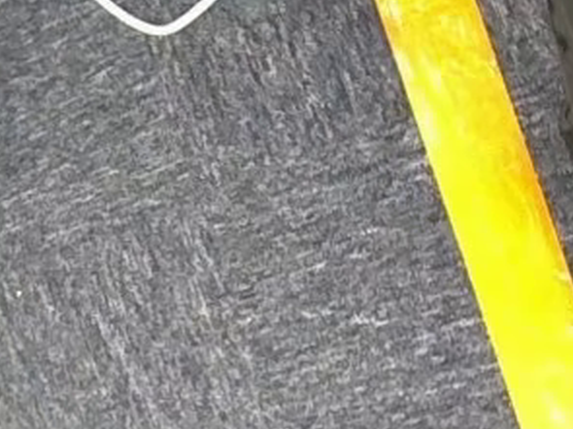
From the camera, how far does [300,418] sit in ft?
2.090

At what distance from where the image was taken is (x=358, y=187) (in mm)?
628

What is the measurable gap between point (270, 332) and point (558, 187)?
21.5cm

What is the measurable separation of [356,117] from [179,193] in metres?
0.140

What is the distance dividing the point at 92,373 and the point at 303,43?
305 millimetres

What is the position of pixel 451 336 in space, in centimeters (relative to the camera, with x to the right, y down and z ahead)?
(11.0, 8.6, 61.7)

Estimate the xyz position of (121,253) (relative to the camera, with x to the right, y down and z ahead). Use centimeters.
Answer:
(-13.2, 3.0, 66.3)

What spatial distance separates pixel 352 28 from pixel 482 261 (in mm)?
185

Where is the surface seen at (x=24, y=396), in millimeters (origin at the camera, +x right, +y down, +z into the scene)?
(-222, 156, 682)

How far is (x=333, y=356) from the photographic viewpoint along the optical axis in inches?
24.90

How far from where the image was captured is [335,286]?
24.85 inches

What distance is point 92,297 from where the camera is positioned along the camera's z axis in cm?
66.9

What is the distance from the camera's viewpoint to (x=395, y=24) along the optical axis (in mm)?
622

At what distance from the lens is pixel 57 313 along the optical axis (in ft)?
2.216

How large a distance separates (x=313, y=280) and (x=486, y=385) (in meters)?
0.136

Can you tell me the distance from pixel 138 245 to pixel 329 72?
0.192 m

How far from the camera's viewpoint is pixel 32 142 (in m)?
0.678

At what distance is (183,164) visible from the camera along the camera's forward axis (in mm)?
652
